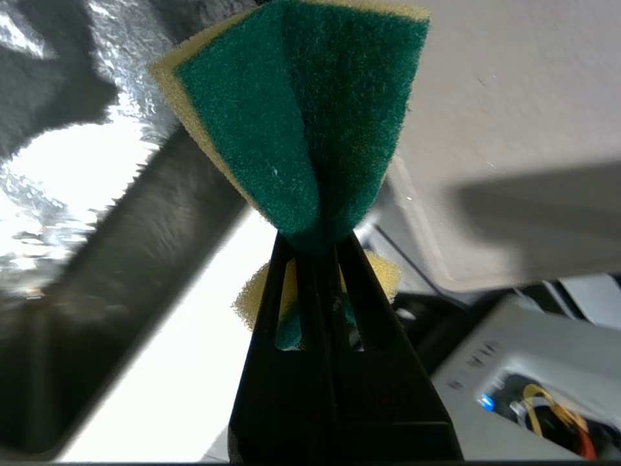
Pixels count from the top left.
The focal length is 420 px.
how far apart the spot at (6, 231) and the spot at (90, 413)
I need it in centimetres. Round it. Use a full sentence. The actual distance between the spot at (6, 231) and the spot at (90, 413) is close to 21 cm.
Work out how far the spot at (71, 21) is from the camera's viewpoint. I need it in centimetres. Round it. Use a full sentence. From the lens, the spot at (71, 21) is about 37 cm away.
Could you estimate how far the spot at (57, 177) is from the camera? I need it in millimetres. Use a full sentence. The spot at (57, 177) has a depth from the camera of 388 mm.
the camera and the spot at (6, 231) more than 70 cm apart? No
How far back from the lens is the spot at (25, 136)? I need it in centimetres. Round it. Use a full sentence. The estimated depth of the spot at (25, 136) from the camera is 37 cm.
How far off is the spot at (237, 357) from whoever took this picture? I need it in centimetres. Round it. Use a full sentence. Seen from the camera, the spot at (237, 357) lies at a depth of 31 cm.
